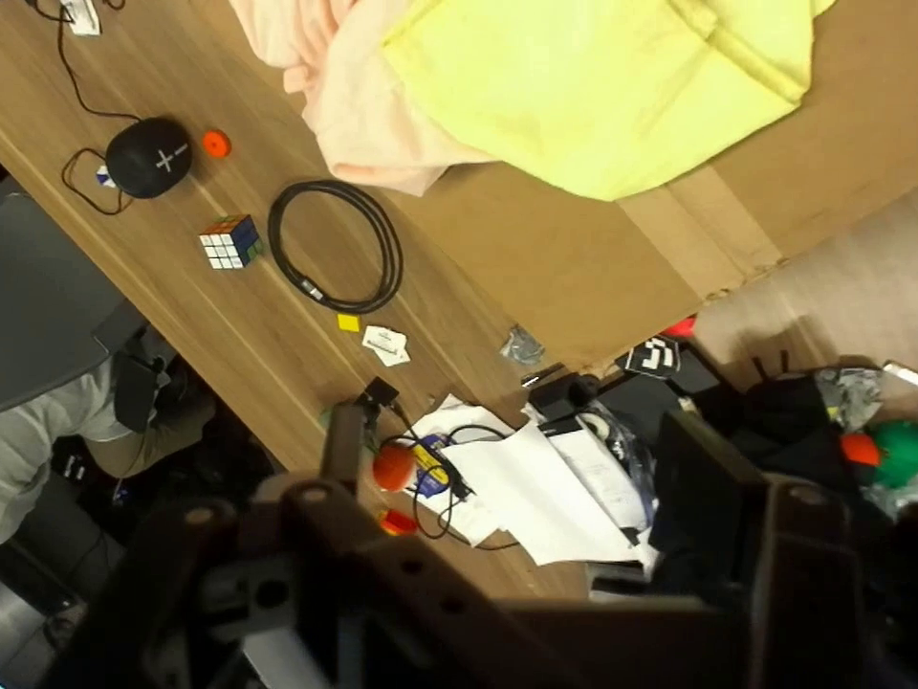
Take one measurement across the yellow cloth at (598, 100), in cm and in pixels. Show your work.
Actual size ≈ 23.6 cm
Edge pixels: (413, 100), (799, 100)
Size in the image = 799 − 413 = 386 px
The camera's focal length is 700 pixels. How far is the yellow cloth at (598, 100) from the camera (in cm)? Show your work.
Distance = focal length × actual size ÷ size in the image = 700 × 23.6 ÷ 386 = 42.8 cm
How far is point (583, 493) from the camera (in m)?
1.052
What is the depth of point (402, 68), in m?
0.453
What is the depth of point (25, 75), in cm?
104.5
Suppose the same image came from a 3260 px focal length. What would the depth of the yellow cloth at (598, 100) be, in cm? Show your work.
Distance = focal length × actual size ÷ size in the image = 3260 × 23.6 ÷ 386 = 199.3 cm
